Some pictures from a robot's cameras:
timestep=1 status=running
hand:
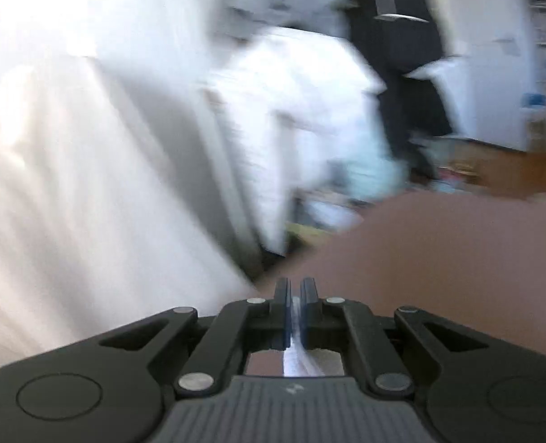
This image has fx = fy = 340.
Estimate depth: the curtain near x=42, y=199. I'd estimate 56.4 cm.
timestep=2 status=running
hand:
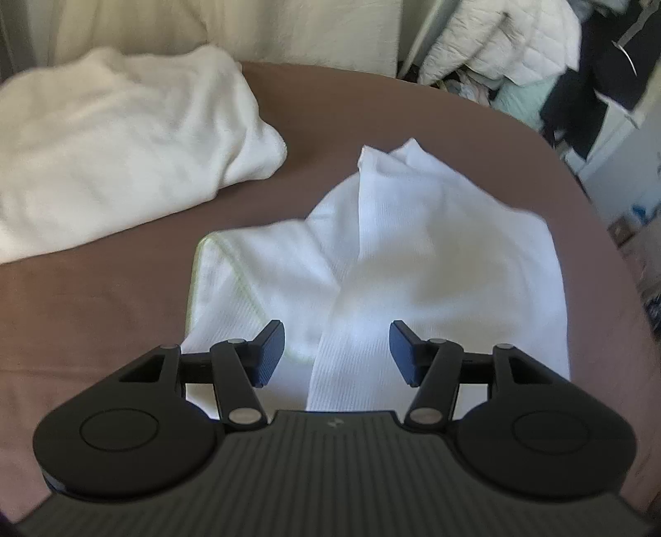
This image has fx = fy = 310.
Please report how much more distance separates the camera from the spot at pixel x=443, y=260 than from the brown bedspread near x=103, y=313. 10.6 cm farther.
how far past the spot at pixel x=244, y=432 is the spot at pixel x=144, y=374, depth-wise 2.2 cm.
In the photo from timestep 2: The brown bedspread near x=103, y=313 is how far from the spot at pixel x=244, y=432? 18.6 cm or so.
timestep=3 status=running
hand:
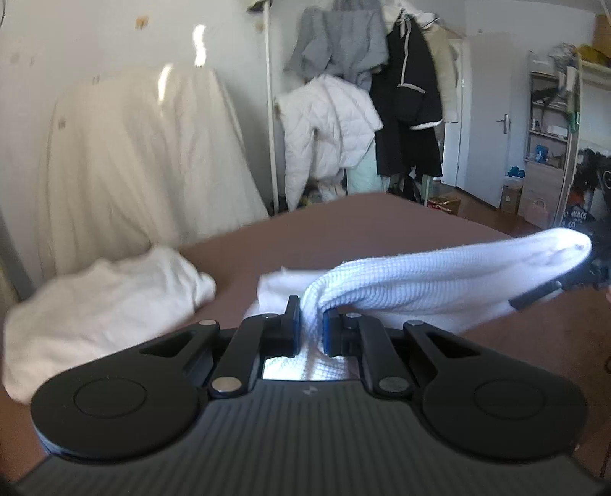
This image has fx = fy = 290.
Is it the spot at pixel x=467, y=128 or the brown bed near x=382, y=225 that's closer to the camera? It looks like the brown bed near x=382, y=225 is nearer.
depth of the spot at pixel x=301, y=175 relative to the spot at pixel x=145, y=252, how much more 50.7 cm.
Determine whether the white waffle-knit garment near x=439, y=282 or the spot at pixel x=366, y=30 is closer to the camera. The white waffle-knit garment near x=439, y=282, by the look of it.
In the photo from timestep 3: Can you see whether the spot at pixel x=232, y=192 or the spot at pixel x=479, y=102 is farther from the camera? That would be the spot at pixel x=479, y=102.
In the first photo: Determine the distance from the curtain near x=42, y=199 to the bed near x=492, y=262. About 87.7 cm apart.
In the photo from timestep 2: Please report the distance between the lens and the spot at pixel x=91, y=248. That's 19.1 cm.
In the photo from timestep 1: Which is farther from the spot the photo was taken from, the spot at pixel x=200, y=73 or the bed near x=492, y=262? The more distant is the spot at pixel x=200, y=73.
